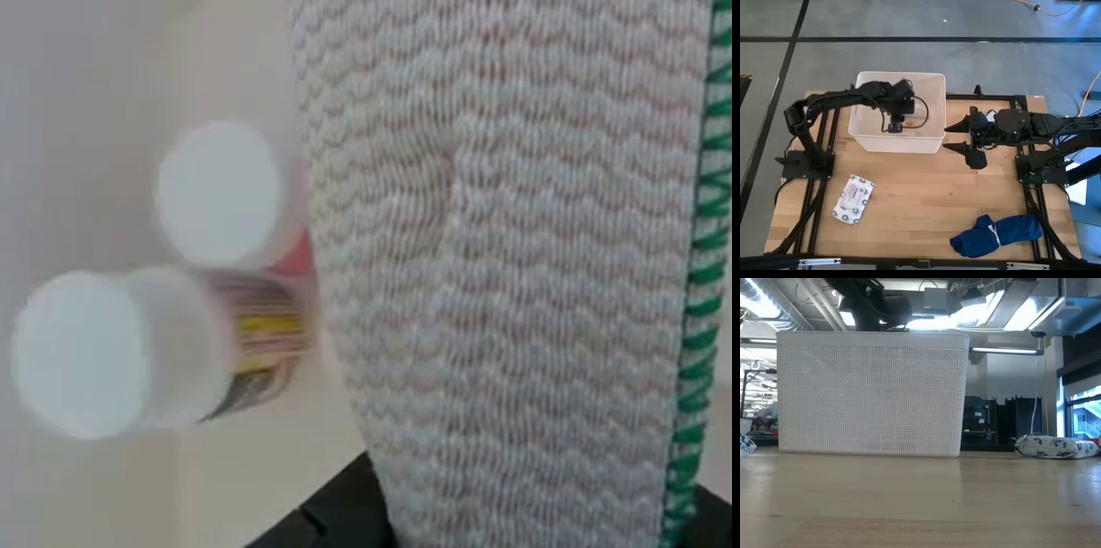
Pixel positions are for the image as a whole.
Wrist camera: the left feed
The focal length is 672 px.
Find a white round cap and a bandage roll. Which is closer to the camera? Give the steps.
White round cap: at (222, 188), depth ~ 18.3 cm
Bandage roll: at (524, 319), depth ~ 6.6 cm
Comparison: 6.6 < 18.3
Closer to the camera: bandage roll
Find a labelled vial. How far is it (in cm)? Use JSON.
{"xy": [152, 352], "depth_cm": 19.4}
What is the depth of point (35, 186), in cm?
27.9
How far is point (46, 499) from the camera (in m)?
0.285
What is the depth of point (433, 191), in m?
0.069
